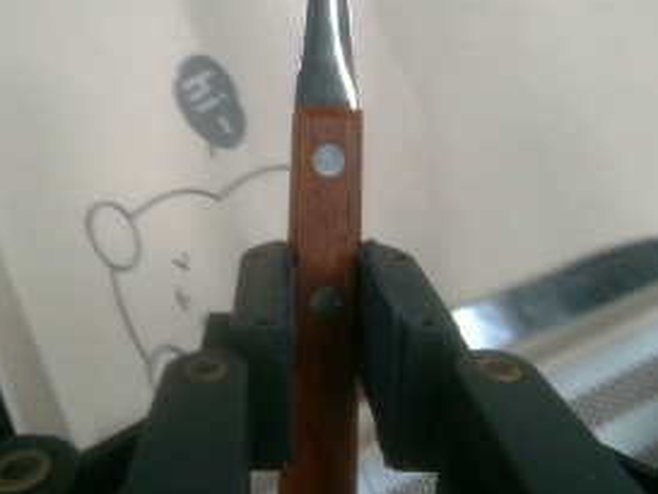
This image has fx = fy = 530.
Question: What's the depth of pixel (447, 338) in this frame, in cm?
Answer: The camera is separated from pixel (447, 338) by 7.3 cm.

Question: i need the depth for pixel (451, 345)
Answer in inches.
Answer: Looking through the camera, pixel (451, 345) is about 2.9 in away.

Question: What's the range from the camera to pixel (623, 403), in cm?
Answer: In this image, the depth of pixel (623, 403) is roughly 16.9 cm.

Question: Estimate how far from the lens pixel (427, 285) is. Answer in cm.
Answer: Relative to the camera, pixel (427, 285) sits at a depth of 8.4 cm.

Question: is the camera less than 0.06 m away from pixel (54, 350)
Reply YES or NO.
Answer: NO

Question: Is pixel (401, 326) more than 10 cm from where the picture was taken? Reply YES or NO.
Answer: NO

